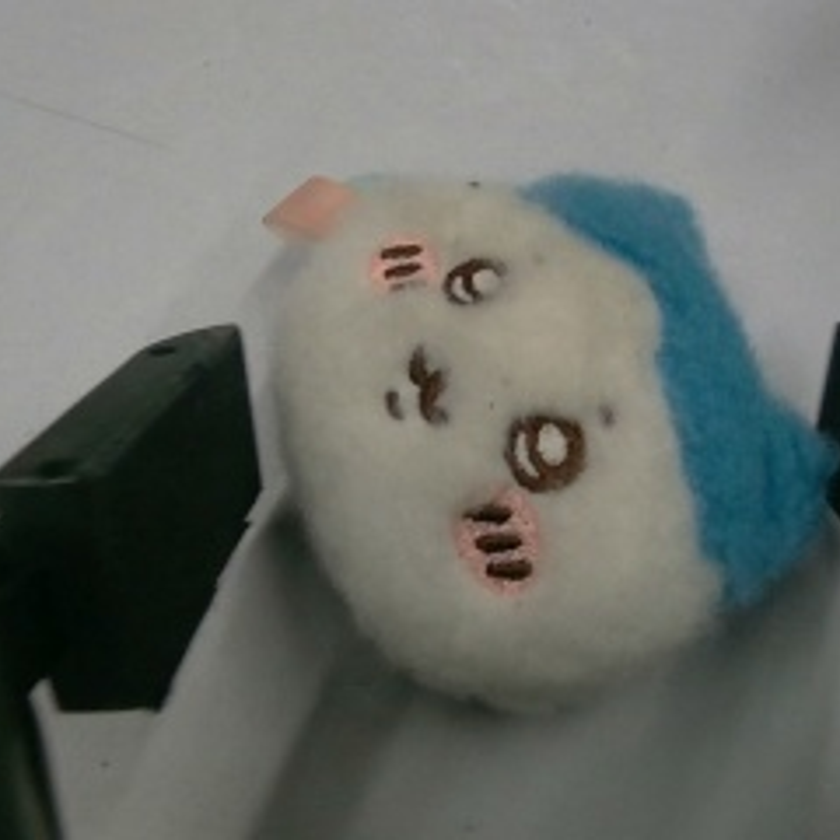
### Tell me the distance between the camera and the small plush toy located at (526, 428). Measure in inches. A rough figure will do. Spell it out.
Three inches

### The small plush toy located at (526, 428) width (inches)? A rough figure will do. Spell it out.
Two inches

